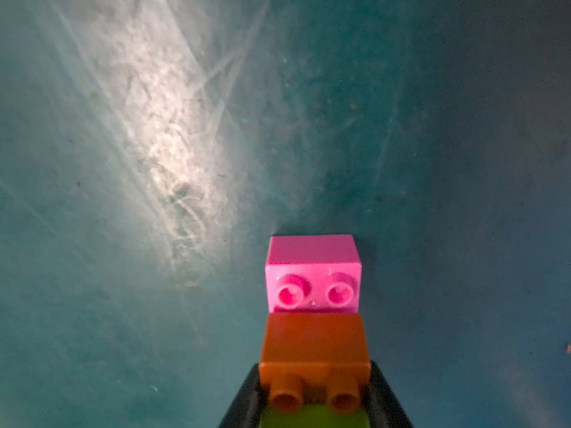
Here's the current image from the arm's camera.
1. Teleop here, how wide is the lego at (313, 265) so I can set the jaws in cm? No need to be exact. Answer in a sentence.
The span of the lego at (313, 265) from edge to edge is 3 cm.
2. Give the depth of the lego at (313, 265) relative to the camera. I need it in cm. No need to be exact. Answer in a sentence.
The image puts the lego at (313, 265) at a depth of 9 cm.
